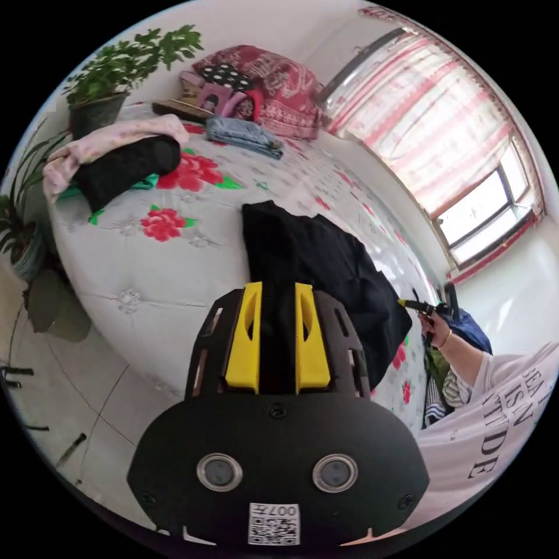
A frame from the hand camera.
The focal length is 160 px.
Input: Relative to the camera, is the bed at pixel (145,273) nearer than the black long sleeve at pixel (326,273)? True or false?
Output: true
Input: Which of the point at (314,367) or the point at (308,276) is the shorter distance from the camera?
Output: point at (314,367)
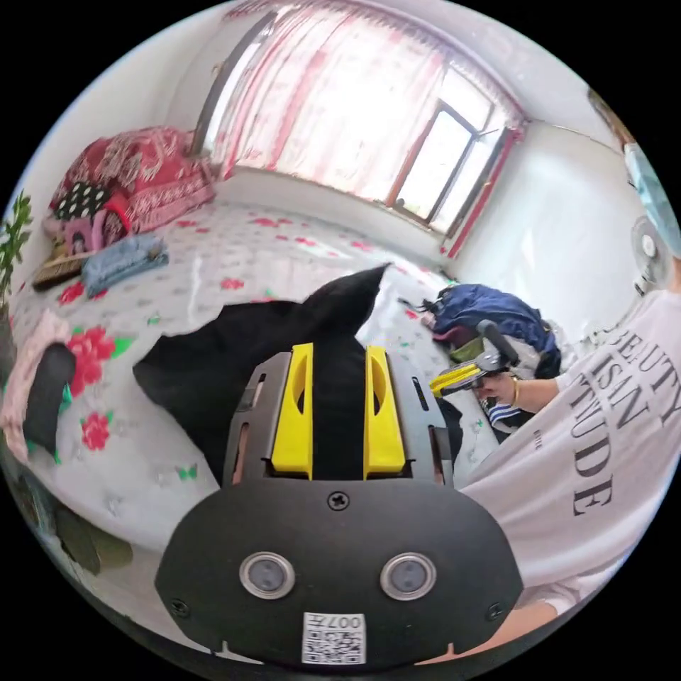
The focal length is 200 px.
Input: Relative to the camera, is the bed at pixel (234,250) nearer than the black long sleeve at pixel (234,346)? True or false?
Output: false
Input: Which of the point at (445,261) or the point at (290,455) is the shorter distance from the camera?
Output: point at (290,455)
